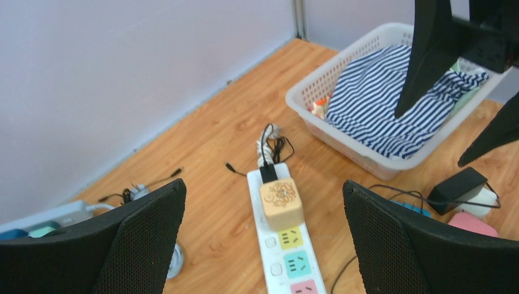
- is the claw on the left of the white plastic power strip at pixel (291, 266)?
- yes
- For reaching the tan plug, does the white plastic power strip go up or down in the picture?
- up
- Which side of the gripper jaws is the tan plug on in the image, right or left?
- right
